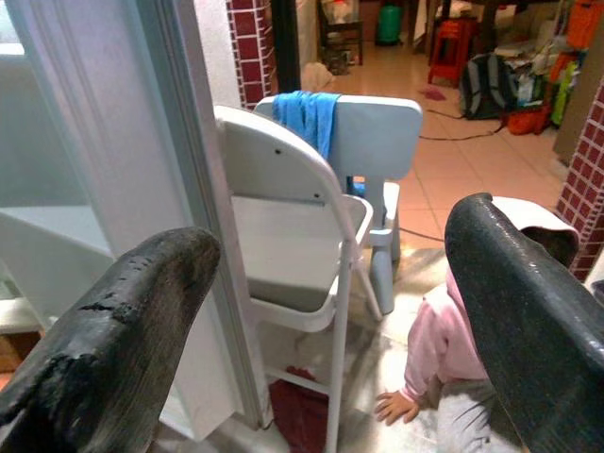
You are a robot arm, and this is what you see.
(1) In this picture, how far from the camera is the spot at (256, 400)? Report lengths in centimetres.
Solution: About 57.1 centimetres.
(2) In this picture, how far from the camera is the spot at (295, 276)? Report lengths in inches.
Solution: About 26.7 inches.
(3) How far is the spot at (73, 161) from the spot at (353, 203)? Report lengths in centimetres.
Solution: About 63.0 centimetres.
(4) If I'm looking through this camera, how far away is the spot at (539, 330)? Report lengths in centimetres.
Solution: About 6.3 centimetres.
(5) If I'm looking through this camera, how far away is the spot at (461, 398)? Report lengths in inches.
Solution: About 33.6 inches.
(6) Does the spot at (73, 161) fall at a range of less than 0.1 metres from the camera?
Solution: No.
